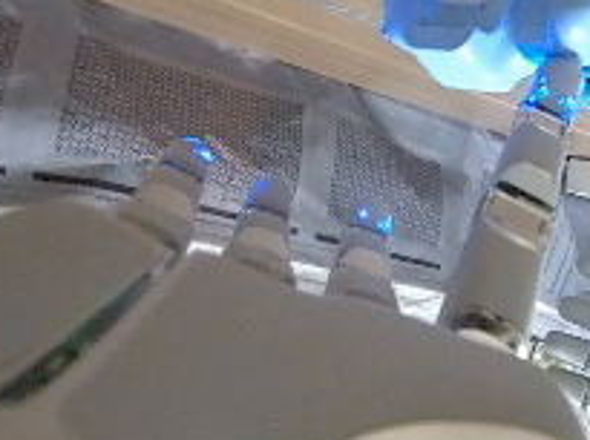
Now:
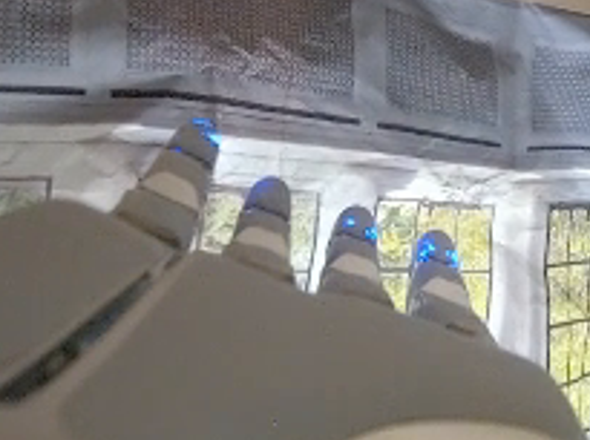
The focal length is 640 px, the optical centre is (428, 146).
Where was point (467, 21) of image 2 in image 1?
[420, 138]
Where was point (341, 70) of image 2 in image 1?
[284, 176]
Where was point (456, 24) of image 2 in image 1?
[408, 140]
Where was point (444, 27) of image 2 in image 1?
[396, 142]
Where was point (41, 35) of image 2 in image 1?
out of view
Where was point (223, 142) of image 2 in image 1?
hidden
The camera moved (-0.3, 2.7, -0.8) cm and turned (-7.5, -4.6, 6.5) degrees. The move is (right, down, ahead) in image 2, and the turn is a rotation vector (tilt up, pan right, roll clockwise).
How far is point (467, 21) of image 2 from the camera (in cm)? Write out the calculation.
In image 1: (420, 138)
Lens distortion: small, but non-square pixels can throw off triangulation
Estimated depth ≈ 74.6 cm
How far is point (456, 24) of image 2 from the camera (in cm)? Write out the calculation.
In image 1: (408, 140)
Lens distortion: small, but non-square pixels can throw off triangulation
Estimated depth ≈ 73.6 cm
